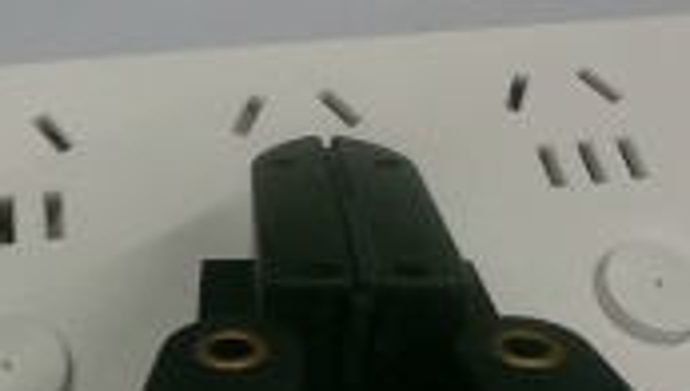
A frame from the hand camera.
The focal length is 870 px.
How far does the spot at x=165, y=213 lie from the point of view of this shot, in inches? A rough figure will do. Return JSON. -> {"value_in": 5}
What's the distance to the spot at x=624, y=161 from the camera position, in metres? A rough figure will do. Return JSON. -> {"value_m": 0.14}
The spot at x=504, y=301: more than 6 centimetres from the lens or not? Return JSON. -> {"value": true}
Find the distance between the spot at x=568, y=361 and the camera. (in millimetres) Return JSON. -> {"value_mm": 77}
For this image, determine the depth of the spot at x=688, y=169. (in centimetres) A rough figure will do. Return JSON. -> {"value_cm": 14}
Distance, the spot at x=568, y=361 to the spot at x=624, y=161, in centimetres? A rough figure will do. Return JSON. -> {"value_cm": 7}
